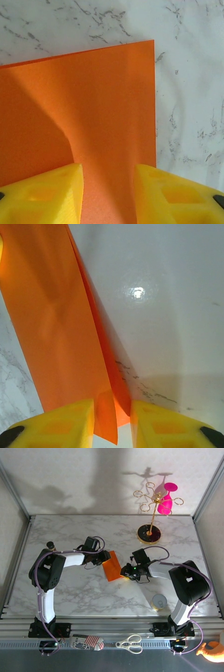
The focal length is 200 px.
In this image, point <188, 22> is behind the paper seen at <57, 104> by roughly 5.6 cm.
The Euclidean distance from the paper seen at <57, 104> to point <188, 22> measures 10.7 cm.
The estimated distance from point <18, 175> to point <155, 155> is 9.1 cm.
The camera's distance to point <118, 144> is greater than its distance to point <18, 175> by 3.4 cm.
Comparing point <51, 39> and point <155, 155>, the smaller distance from the camera belongs to point <51, 39>.
The segment joining point <90, 30> and point <169, 37> has a length of 6.0 cm.
